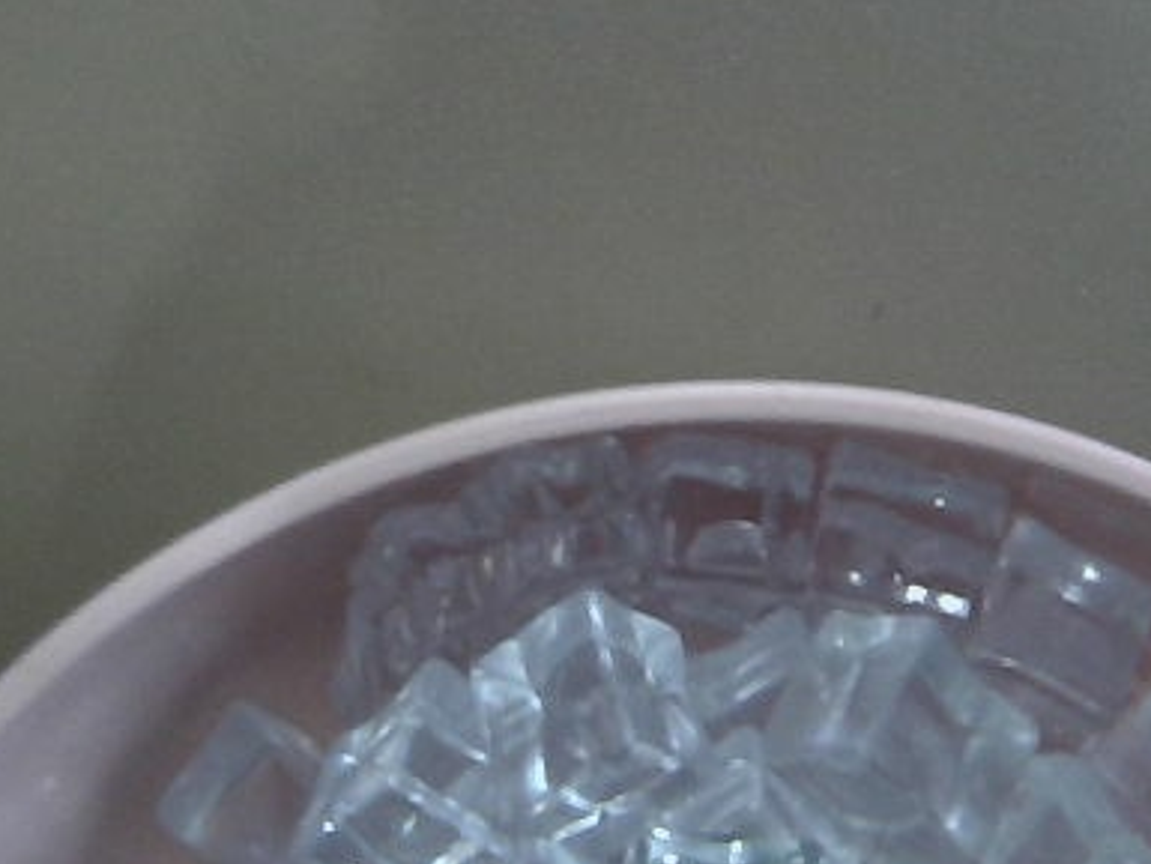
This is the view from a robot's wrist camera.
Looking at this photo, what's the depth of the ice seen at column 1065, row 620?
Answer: About 6.8 in from the camera.
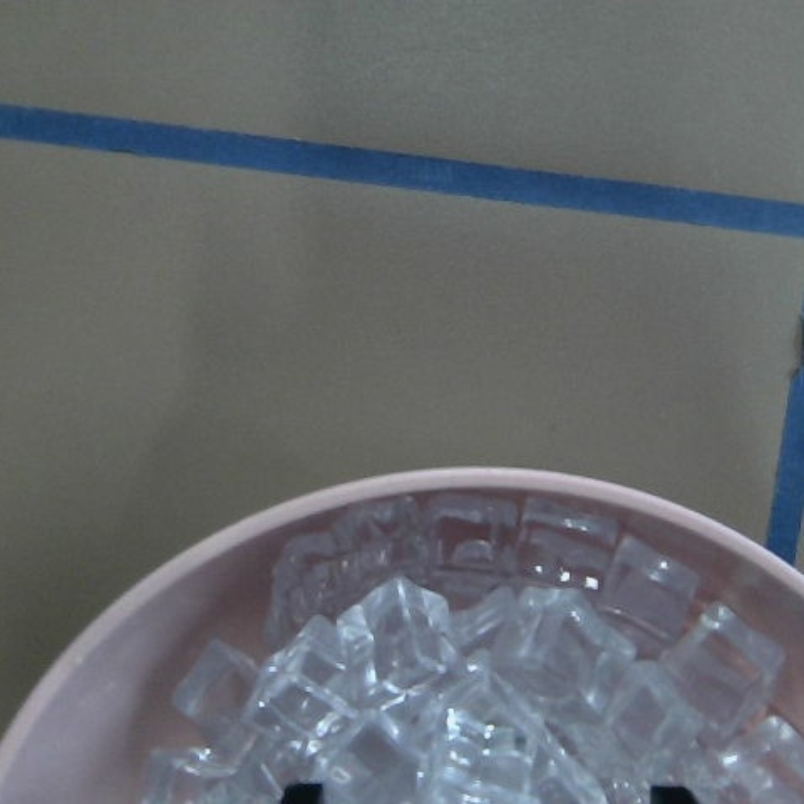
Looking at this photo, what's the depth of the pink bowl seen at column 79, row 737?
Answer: About 6.7 in from the camera.
